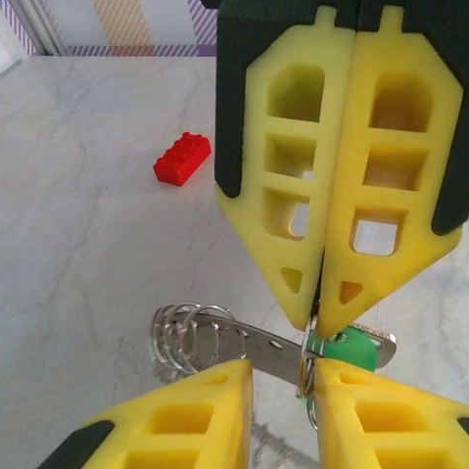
gripper aperture needed for the red brick near (181, 159) in mm? Answer: 37 millimetres
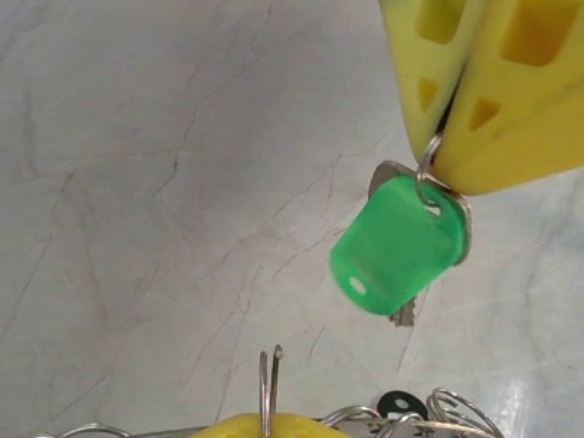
gripper aperture needed for the green key near (401, 256) in mm? Answer: 20 millimetres
